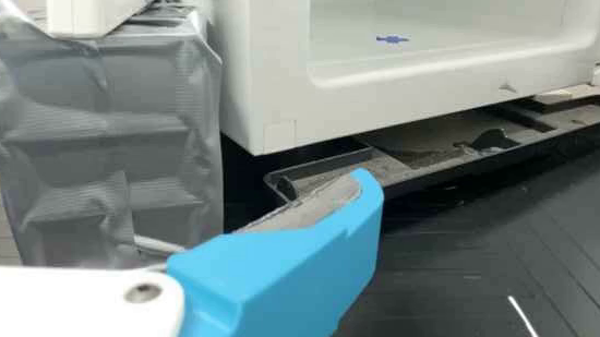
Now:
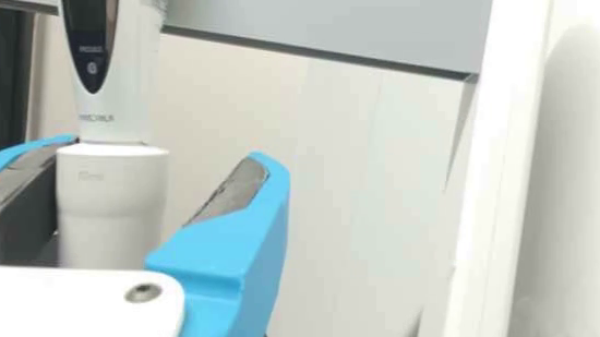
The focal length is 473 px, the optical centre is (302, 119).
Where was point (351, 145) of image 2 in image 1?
out of view
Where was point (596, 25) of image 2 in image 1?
out of view
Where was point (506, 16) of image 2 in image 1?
out of view
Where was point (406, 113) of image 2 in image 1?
out of view
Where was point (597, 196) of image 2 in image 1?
out of view
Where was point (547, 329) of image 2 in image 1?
out of view
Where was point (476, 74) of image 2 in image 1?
out of view
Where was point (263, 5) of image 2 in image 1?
out of view
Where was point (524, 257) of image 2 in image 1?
out of view
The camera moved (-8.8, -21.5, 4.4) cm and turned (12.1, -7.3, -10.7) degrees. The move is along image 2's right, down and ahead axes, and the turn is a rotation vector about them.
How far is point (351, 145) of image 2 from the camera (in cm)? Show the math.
Match in image 1: out of view, so can't triangulate
Depth by eye ≈ 35.6 cm
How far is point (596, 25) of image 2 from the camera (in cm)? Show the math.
Match in image 1: out of view, so can't triangulate
Depth by eye ≈ 19.0 cm
